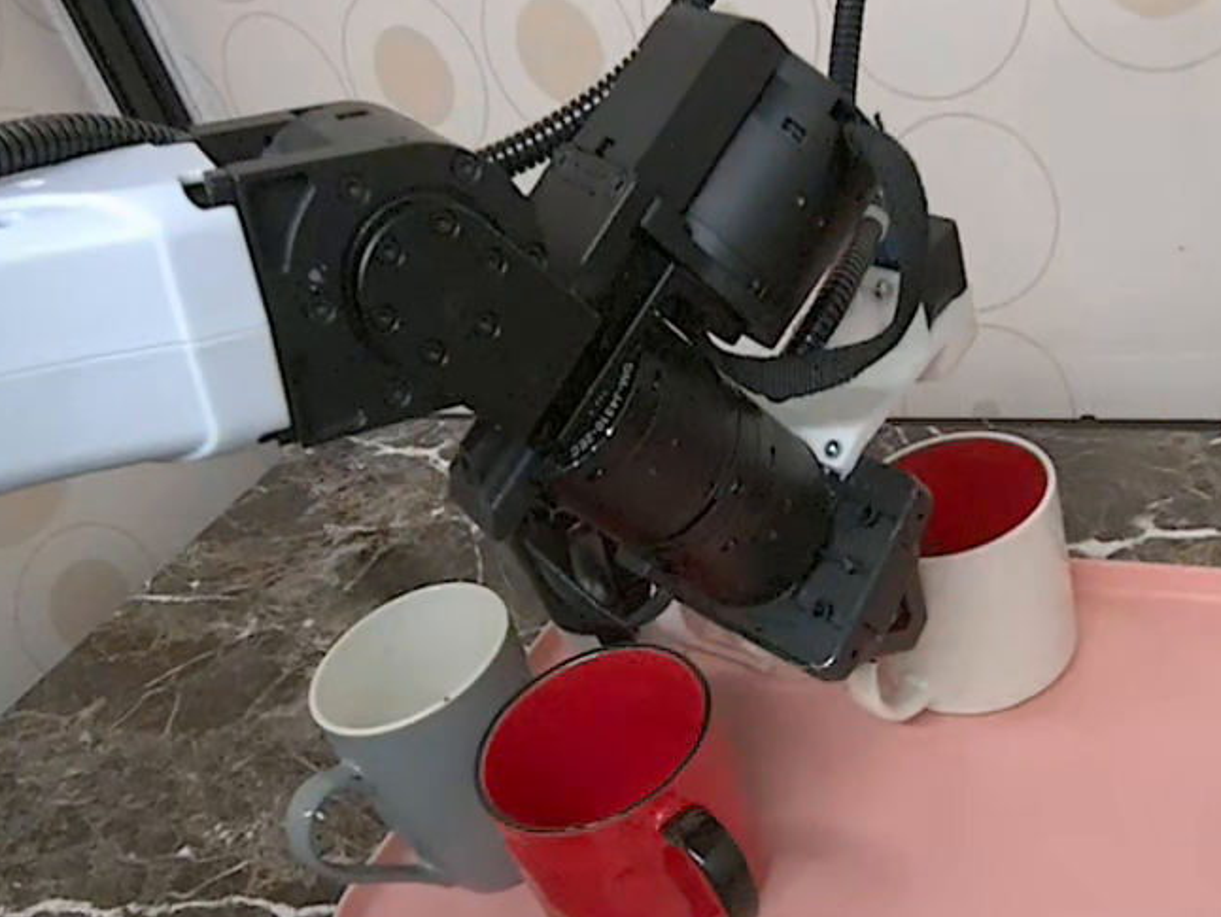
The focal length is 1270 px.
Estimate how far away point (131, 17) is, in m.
0.840
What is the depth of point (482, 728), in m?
0.474
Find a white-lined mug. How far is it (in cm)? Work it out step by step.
Location: (418, 734)
Opposite edges: (404, 842), (417, 589)
Apparent span = sqrt((417 - 404)^2 + (842 - 589)^2) = 253 px
Physical span: about 9.7 cm
Depth = focal length * physical span / apparent span = 1270 * 9.7 / 253 = 48.7 cm
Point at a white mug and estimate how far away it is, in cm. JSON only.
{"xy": [995, 577], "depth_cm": 48.5}
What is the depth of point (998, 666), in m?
0.509
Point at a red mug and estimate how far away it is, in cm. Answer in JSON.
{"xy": [619, 832], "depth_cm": 41.7}
